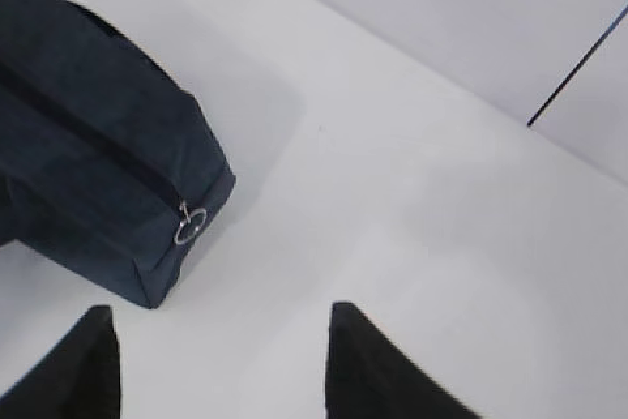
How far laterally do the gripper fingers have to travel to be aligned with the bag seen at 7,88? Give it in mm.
Left: 120 millimeters
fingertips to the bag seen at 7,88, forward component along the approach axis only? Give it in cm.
~28 centimeters
